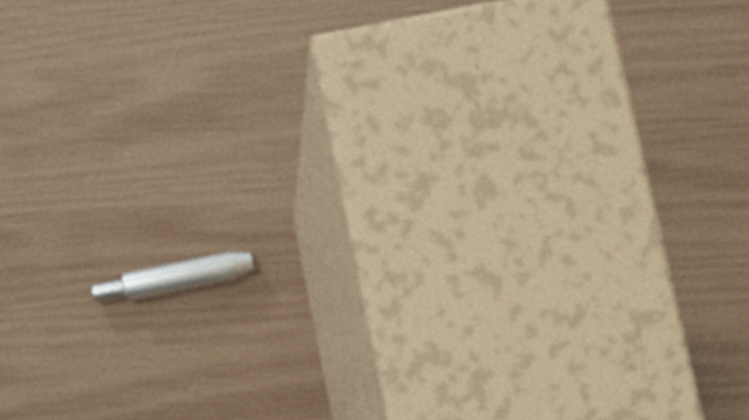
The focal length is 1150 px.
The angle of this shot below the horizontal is 82 deg.
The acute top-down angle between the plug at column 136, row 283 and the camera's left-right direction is 12 deg.
